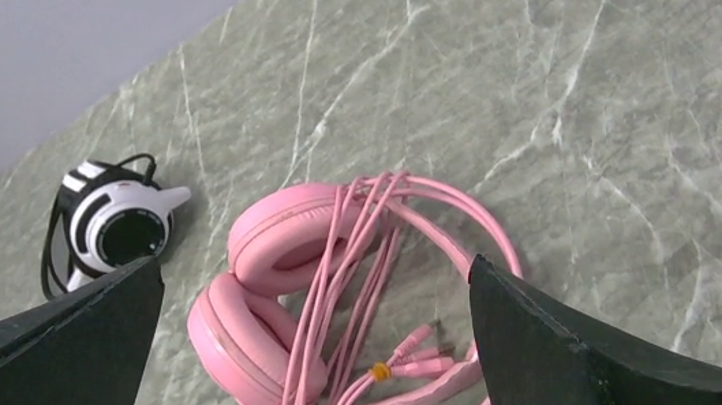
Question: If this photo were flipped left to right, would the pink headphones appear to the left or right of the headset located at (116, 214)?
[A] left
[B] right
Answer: [A]

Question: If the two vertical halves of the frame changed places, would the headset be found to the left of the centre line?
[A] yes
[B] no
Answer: [B]

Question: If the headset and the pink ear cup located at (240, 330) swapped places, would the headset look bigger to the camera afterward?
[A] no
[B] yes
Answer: [B]

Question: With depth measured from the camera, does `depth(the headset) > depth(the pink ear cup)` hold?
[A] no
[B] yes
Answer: [B]

